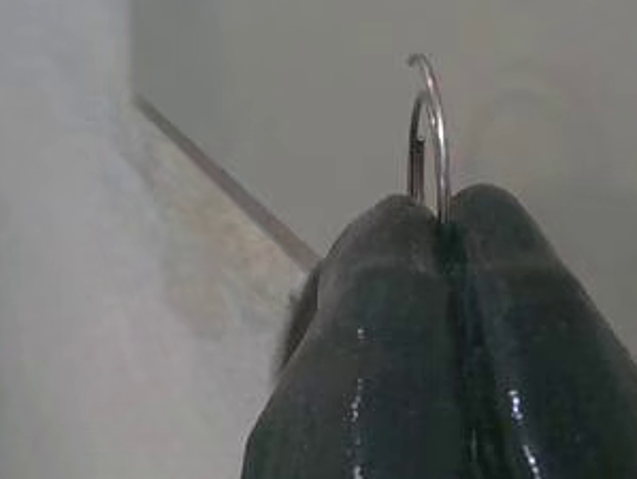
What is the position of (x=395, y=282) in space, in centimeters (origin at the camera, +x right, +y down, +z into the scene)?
(0.7, 0.4, 7.5)

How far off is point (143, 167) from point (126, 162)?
0.053 ft

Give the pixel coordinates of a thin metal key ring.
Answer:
(427, 128)

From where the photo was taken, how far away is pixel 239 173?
222mm

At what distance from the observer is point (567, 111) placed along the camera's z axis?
11.9 cm

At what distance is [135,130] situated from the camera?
281 millimetres

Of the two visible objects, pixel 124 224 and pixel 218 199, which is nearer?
pixel 218 199

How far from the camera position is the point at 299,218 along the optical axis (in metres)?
0.198

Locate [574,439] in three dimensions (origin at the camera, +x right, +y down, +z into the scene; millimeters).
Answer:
(18, 14, 61)

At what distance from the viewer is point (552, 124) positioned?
123 mm

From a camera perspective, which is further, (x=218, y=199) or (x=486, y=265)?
(x=218, y=199)

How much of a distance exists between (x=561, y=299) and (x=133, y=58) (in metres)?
0.222

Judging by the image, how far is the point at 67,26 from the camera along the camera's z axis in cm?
32.4

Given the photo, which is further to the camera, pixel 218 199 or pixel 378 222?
pixel 218 199

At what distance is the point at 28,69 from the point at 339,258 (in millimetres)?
334

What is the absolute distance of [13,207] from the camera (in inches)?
17.87

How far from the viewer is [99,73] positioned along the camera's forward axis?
302 mm

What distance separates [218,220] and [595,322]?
0.571 feet
